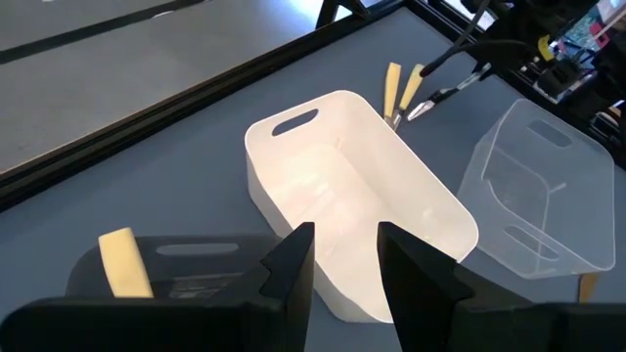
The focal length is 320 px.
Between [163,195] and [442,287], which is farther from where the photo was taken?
[163,195]

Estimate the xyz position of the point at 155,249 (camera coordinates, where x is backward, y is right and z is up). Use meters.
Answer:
(-0.218, -0.111, -0.049)

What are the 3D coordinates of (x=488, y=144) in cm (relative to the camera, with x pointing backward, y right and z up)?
(-40.3, 22.1, 4.5)

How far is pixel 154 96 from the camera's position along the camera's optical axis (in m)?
1.348

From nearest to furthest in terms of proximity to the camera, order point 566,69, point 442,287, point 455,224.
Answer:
point 442,287, point 455,224, point 566,69

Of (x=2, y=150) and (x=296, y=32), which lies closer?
(x=2, y=150)

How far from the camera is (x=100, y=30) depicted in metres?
1.451

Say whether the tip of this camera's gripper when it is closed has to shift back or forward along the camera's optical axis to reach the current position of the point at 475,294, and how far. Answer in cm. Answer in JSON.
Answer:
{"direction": "back", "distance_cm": 5.0}

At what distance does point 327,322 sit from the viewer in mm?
285

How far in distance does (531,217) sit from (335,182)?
27.3 centimetres

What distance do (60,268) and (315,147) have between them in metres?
0.262

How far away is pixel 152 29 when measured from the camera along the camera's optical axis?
1.543 meters

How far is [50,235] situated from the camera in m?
0.263

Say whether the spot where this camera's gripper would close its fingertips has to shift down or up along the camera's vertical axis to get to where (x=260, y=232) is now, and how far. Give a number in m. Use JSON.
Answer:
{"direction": "down", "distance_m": 0.033}

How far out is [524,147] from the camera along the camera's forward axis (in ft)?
1.455

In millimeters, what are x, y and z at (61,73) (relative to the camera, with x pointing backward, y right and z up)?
(-1284, -1045, 433)

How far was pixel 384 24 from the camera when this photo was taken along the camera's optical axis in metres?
0.555

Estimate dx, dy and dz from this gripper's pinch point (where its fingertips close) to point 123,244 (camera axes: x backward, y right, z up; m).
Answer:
(-0.082, -0.127, -0.021)

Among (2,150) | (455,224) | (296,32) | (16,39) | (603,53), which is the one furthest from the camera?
(296,32)

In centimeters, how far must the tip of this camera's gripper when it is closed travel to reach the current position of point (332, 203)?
23.6

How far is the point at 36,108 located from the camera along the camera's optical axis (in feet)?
3.868

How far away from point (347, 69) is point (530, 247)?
0.325 metres

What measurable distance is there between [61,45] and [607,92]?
1.834 metres

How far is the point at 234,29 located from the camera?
1.709 metres

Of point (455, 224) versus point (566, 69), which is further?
point (566, 69)

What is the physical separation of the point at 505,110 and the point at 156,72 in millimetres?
1416

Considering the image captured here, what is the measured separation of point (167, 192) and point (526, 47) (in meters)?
0.421
